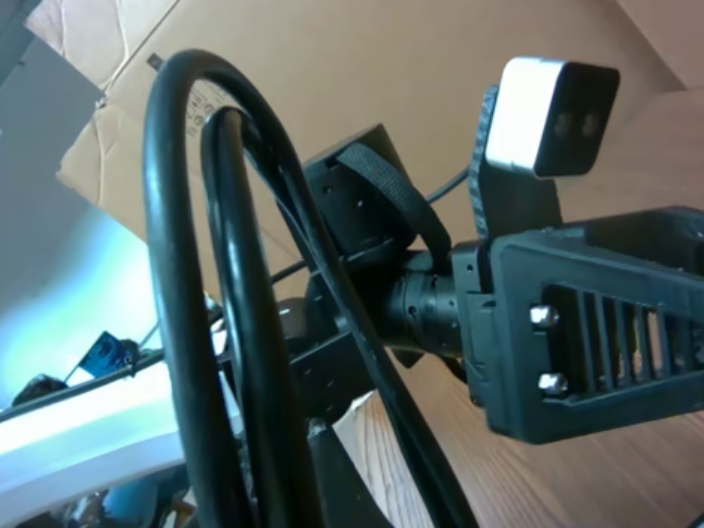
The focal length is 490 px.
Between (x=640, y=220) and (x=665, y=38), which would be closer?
(x=640, y=220)

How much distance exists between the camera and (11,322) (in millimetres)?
3449

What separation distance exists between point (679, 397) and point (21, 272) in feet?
13.667

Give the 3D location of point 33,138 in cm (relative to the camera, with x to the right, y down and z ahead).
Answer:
(-231.8, -91.7, 329.3)

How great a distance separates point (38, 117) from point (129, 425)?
3886mm

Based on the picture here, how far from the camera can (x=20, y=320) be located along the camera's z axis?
3.457 meters

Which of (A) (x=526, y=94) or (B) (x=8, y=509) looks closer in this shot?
(A) (x=526, y=94)

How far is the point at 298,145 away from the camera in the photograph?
2.609 feet

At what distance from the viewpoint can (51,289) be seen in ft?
11.313

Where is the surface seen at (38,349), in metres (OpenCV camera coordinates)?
(-2.422, 0.660, 3.502)

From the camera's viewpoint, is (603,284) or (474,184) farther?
(474,184)

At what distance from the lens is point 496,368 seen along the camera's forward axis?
16.6cm

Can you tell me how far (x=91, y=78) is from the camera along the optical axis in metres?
0.732

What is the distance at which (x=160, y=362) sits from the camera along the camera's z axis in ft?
0.921

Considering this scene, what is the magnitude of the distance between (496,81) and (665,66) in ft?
0.902

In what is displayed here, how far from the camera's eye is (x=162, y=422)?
0.838ft

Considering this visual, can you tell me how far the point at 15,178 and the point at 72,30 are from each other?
3313 millimetres
